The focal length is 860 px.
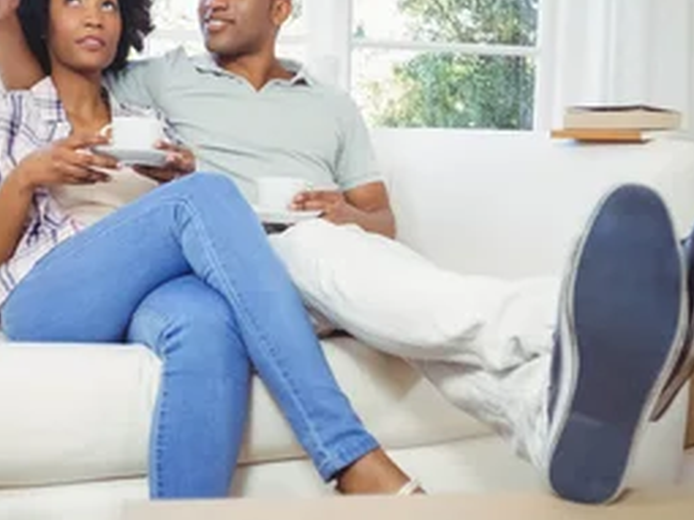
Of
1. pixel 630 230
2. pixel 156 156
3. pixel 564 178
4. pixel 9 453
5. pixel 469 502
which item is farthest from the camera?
pixel 564 178

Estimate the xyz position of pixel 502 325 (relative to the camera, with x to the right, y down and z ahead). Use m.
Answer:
(0.16, 0.07, 0.91)

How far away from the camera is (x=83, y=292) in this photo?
109 cm

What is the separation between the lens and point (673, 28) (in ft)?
7.49

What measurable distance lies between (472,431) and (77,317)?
553mm

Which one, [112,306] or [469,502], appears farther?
[112,306]

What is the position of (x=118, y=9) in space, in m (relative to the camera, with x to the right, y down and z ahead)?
(-0.39, -0.42, 1.44)

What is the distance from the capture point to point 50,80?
141 centimetres

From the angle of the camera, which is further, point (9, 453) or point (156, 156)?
point (156, 156)

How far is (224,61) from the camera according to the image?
5.22 ft

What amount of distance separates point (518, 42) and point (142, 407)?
185cm

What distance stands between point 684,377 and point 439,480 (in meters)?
0.47

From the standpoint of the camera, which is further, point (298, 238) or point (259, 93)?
point (259, 93)

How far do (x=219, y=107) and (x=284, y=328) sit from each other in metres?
0.63

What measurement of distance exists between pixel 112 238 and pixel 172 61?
577mm

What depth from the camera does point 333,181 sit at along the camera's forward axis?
1577 mm

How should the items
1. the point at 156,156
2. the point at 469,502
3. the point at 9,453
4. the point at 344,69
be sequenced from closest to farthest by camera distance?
the point at 469,502 < the point at 9,453 < the point at 156,156 < the point at 344,69

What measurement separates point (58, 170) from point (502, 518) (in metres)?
0.81

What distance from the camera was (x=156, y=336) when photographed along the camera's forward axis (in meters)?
1.03

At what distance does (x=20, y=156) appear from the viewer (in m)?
1.29

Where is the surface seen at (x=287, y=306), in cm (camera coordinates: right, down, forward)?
(-7, 6, 103)

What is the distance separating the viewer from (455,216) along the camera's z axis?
1.57m

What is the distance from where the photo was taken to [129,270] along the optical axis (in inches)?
43.4
